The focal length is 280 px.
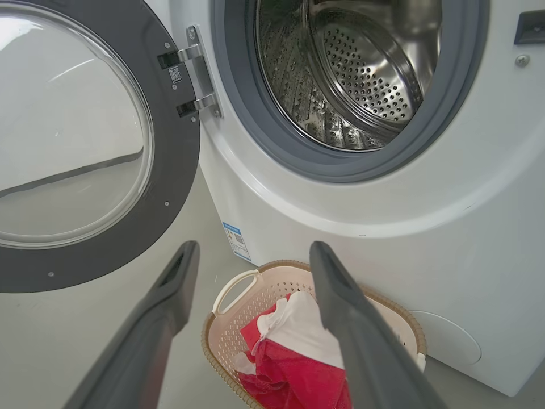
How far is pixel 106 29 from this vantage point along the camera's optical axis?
361mm

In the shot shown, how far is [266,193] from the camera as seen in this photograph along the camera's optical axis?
51.2cm

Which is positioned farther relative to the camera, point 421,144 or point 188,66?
point 188,66

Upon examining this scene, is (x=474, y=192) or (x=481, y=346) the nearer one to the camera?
(x=474, y=192)

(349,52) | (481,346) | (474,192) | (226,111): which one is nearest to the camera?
(474,192)

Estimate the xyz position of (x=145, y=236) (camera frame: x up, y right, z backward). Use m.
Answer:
(-0.056, -0.228, -0.476)

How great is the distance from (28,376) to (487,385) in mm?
887

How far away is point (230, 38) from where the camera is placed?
41.3 centimetres

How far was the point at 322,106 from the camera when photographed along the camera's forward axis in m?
0.709

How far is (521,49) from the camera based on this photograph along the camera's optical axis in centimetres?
22.7

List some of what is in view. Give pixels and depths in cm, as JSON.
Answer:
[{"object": "basket", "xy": [234, 284], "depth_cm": 48.6}, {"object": "clothes", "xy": [292, 363], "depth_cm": 38.7}]

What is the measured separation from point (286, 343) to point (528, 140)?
1.104 feet

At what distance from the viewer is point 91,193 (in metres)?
0.414

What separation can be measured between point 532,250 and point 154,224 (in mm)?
498

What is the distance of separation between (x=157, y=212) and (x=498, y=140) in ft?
1.505

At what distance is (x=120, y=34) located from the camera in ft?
1.220

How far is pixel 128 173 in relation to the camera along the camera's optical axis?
17.07 inches

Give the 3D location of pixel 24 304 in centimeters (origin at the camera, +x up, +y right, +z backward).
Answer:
(-30.4, -75.8, -74.9)
